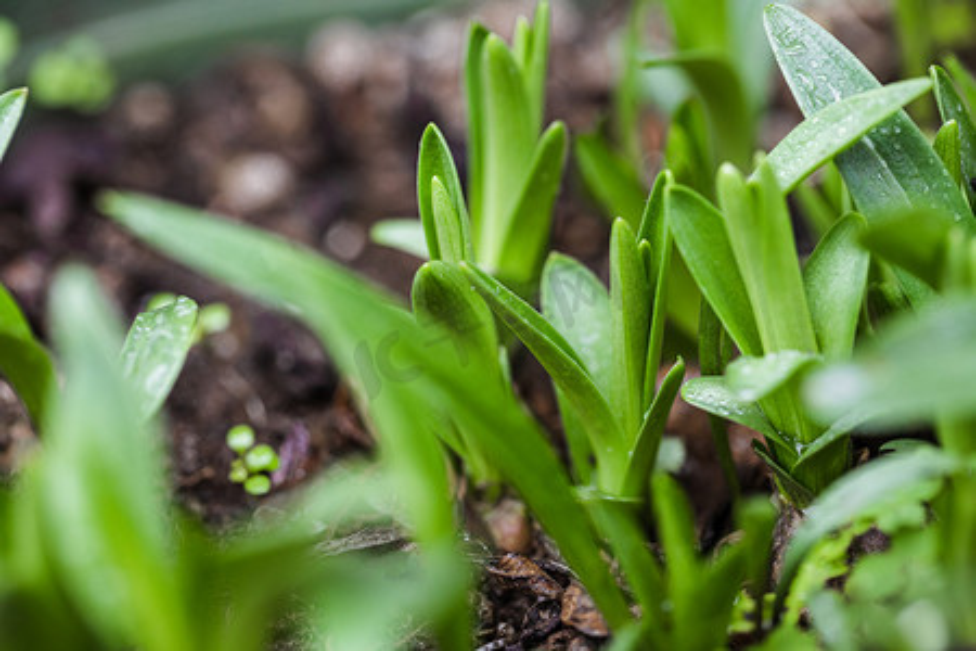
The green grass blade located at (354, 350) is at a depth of 23.0 cm.
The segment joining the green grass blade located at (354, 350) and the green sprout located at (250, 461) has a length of 9.2 cm.
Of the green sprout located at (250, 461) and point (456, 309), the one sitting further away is the green sprout located at (250, 461).
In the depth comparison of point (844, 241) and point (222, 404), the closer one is point (844, 241).
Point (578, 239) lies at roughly 40.5 cm from the camera.
